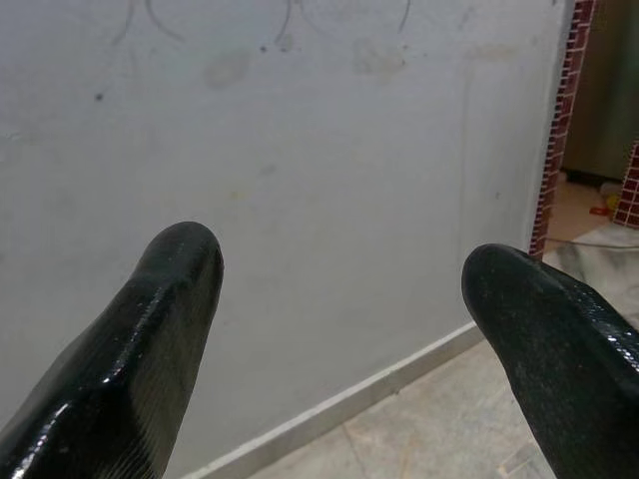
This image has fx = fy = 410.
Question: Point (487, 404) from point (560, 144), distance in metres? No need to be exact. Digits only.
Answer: 0.70

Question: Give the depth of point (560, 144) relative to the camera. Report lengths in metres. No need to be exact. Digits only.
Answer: 1.05

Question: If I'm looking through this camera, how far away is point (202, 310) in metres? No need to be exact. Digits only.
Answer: 0.09

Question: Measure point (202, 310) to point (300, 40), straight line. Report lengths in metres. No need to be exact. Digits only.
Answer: 0.63

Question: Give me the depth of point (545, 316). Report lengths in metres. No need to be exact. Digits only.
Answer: 0.07

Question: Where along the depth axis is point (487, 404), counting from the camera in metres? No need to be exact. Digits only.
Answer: 1.02

